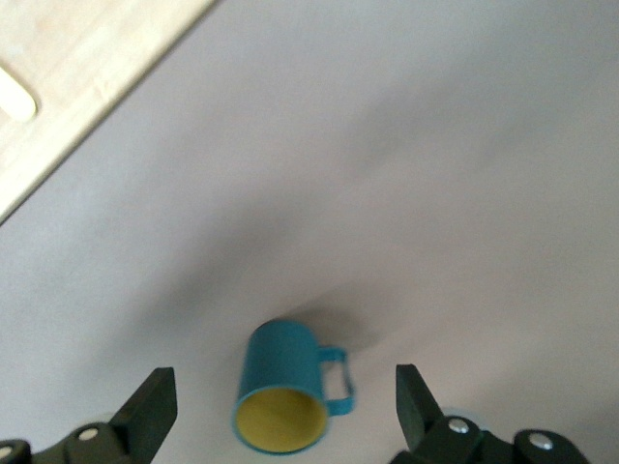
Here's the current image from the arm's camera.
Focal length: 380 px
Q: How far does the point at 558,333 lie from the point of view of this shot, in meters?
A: 0.41 m
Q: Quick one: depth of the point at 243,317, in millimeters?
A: 376 mm
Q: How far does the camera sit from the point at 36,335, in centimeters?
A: 37 cm
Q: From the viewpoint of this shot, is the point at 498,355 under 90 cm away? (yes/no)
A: Yes
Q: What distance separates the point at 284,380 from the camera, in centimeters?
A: 29 cm
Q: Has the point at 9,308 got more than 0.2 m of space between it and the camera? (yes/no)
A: Yes
